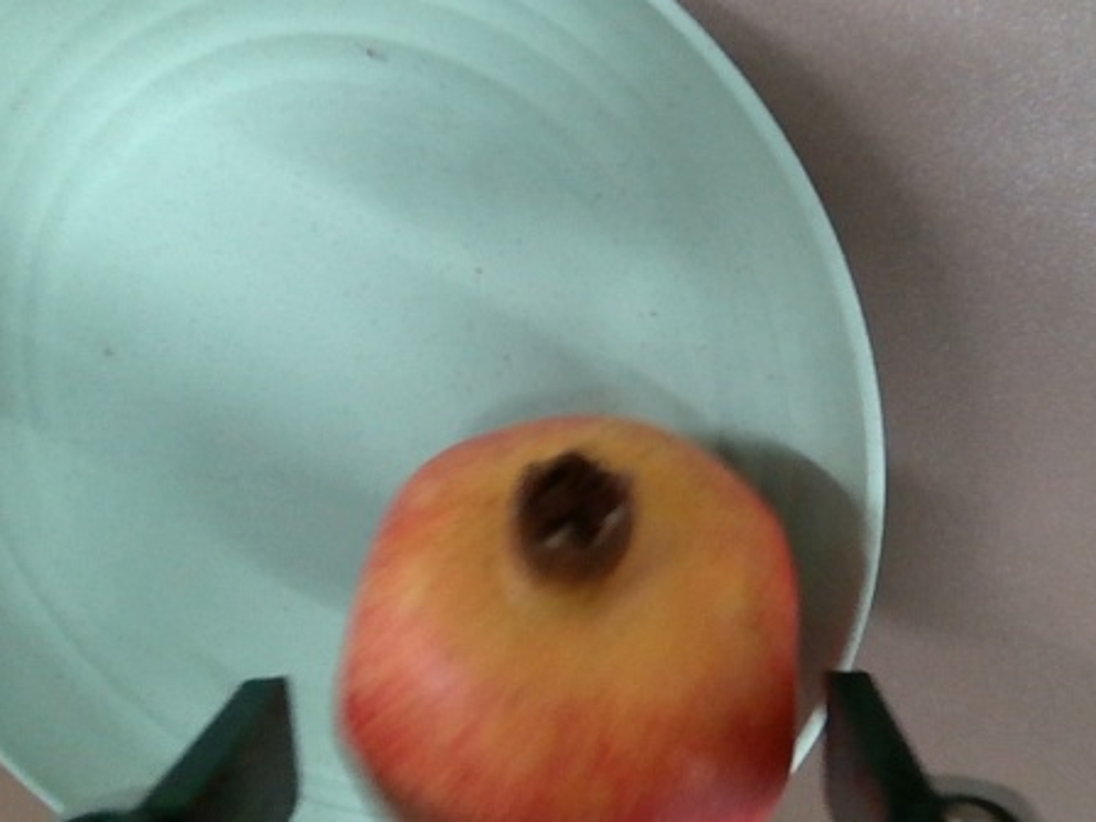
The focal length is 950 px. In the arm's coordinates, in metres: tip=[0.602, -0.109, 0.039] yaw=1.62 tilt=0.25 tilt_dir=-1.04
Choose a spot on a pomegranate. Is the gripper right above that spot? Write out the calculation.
Pomegranate: pixel (571, 678)
Spot straight below the gripper: (560, 720)
Offset right in the image ≈ 0.009 m
Offset up in the image ≈ 0.024 m
Image right, in the arm's axes = (cos(yaw), sin(yaw)) = (cos(1.62), sin(1.62)) = (-0.049, 0.999)
Image up, in the arm's axes = (-sin(yaw), cos(yaw)) = (-0.999, -0.049)
Move = offset right · image right + offset up · image up = 0.009 · (-0.049, 0.999) + 0.024 · (-0.999, -0.049) = (-0.024, 0.008) m
Goal = tip + move = (0.602, -0.109) + (-0.024, 0.008) = (0.578, -0.101) m
Distance to move = √((-0.024)² + 0.008²) = 0.025 m
Lined up (within 0.02 m)? 0.025 ≥ 0.02, so no
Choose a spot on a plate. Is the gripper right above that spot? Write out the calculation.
Plate: pixel (204, 275)
Spot straight below the gripper: (560, 720)
Offset right in the image ≈ -0.086 m
Offset up in the image ≈ 0.071 m
Image right, in the arm's axes = (cos(yaw), sin(yaw)) = (cos(1.62), sin(1.62)) = (-0.049, 0.999)
Image up, in the arm's axes = (-sin(yaw), cos(yaw)) = (-0.999, -0.049)
Move = offset right · image right + offset up · image up = -0.086 · (-0.049, 0.999) + 0.071 · (-0.999, -0.049) = (-0.067, -0.089) m
Goal = tip + move = (0.602, -0.109) + (-0.067, -0.089) = (0.535, -0.198) m
Distance to move = √((-0.067)² + (-0.089)²) = 0.111 m
Lined up (within 0.02 m)? 0.111 ≥ 0.02, so no
